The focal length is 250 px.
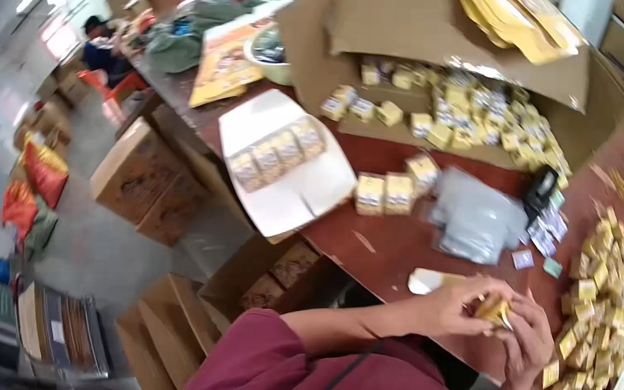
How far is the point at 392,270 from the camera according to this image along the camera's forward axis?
1.456 feet

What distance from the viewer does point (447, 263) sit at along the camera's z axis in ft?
1.38

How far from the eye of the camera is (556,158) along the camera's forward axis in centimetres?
40.3

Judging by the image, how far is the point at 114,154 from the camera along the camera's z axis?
2.970ft

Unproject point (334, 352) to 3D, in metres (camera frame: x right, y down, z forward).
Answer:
(0.027, 0.211, 0.288)

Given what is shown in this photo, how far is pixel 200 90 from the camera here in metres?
0.76

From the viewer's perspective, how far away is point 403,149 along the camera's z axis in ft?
1.76

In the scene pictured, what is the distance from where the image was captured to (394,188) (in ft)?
1.42

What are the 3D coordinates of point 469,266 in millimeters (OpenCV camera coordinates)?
(306, 142, 409)

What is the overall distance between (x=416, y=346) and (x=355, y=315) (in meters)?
0.19

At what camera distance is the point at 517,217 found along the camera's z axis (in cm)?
37.7

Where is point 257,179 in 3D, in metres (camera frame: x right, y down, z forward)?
(-0.121, -0.034, 0.550)

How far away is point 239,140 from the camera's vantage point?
55.4 centimetres

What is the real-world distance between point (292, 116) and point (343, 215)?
0.825 ft
